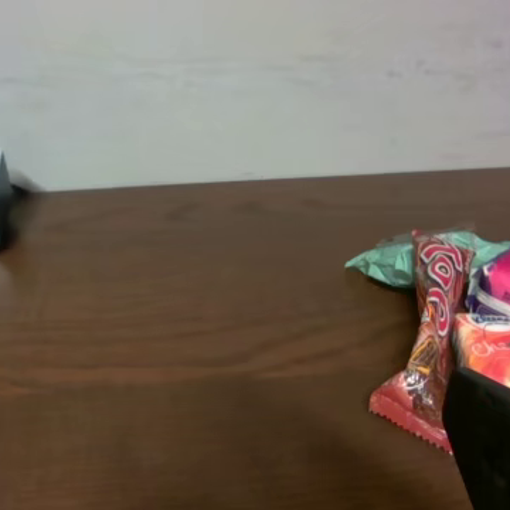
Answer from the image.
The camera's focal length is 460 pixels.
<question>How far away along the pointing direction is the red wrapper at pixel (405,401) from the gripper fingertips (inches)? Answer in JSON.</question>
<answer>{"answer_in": 5.7}</answer>
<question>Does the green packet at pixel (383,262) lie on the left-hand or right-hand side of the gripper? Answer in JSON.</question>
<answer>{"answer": "right"}</answer>
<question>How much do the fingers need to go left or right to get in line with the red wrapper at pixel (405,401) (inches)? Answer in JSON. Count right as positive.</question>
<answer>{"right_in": 4.9}</answer>
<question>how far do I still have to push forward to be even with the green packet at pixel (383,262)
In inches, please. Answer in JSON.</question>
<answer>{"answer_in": 11.2}</answer>
